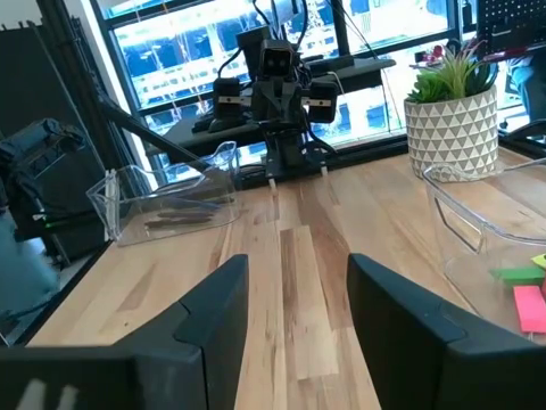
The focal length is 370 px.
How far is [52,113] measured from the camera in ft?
9.510

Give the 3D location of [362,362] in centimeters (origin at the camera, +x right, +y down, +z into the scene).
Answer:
(7.4, 13.1, 30.7)

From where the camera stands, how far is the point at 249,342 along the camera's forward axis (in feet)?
1.174

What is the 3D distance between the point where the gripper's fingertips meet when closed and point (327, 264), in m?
0.351

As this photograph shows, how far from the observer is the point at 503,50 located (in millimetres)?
2420

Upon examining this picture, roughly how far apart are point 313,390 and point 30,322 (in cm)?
39.5

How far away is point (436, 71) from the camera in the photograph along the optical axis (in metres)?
0.566

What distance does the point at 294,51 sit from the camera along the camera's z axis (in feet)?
1.856

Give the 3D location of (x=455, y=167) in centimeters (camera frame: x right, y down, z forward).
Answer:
(27.9, -5.7, 56.8)

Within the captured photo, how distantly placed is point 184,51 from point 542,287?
359.3 cm

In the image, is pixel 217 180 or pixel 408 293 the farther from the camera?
pixel 217 180

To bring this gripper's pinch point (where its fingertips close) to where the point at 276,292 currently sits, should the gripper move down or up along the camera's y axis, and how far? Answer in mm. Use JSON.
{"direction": "down", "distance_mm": 80}

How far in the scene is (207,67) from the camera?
11.394 feet

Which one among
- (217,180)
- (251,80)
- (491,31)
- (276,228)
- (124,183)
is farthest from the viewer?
(491,31)

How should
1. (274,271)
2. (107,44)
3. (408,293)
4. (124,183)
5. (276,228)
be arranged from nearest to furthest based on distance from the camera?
(408,293) → (274,271) → (276,228) → (124,183) → (107,44)

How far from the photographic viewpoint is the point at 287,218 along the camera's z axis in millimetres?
600

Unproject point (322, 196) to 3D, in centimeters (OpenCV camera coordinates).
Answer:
(8.6, -1.5, 64.6)

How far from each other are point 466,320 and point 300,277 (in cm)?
37.6

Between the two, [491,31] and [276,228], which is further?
[491,31]

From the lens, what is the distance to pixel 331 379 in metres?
0.298

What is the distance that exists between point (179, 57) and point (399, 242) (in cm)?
345.6

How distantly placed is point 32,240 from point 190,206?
44.1cm

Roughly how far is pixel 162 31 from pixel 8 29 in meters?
1.194

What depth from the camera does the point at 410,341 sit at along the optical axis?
0.070 m

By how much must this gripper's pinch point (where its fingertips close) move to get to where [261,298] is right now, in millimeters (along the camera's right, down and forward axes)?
(-22, 87, 308)

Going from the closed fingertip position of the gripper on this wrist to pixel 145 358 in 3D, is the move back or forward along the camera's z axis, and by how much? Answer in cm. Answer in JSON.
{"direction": "back", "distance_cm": 7.4}

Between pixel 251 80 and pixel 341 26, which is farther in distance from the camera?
pixel 341 26
